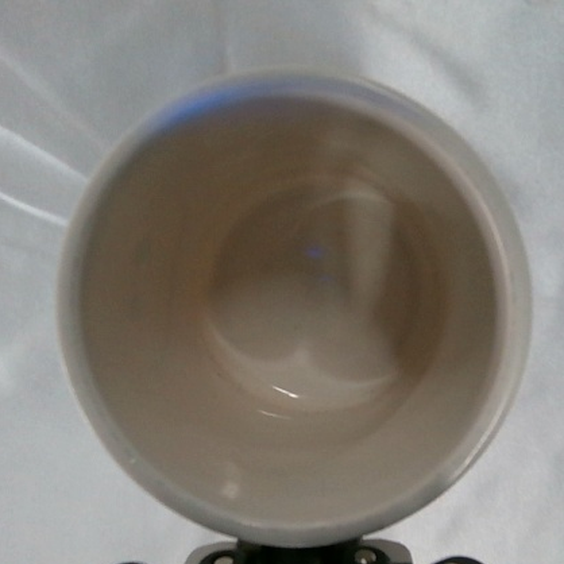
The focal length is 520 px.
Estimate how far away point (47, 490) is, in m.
0.245
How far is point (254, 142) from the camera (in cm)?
13.2
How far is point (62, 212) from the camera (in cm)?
23.1
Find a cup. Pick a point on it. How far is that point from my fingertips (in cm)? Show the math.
Where the fingertips would meet: pixel (306, 516), depth ≈ 16.4 cm
Cup: pixel (293, 277), depth ≈ 18.0 cm
Ahead = object depth - fingertip depth = 18.0 - 16.4 = 1.6 cm
Right of the fingertips ≈ -0.5 cm
Down from the fingertips ≈ -7.7 cm
Distance = √(ahead² + right² + down²) = √(1.6² + (-0.5)² + (-7.7)²) = 7.9 cm
